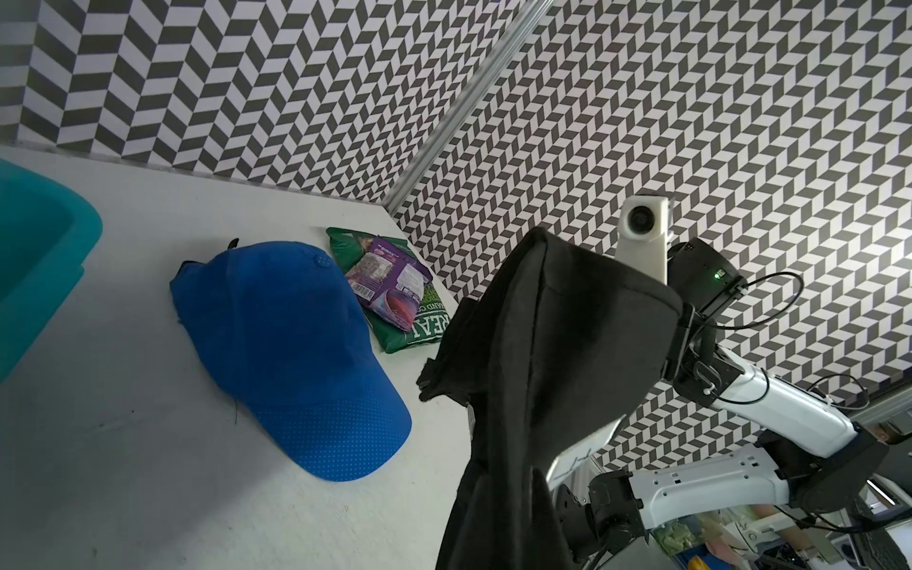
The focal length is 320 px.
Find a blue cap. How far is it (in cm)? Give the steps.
Location: (295, 345)
Edges: (234, 248), (358, 478)
Apparent span = sqrt((358 - 234)^2 + (478 - 248)^2) = 261 px
Physical span: about 26.6 cm
Distance = focal length * physical span / apparent span = 320 * 26.6 / 261 = 32.6 cm
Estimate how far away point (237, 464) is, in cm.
28.9
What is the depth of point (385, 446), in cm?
38.6
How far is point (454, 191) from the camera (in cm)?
79.7
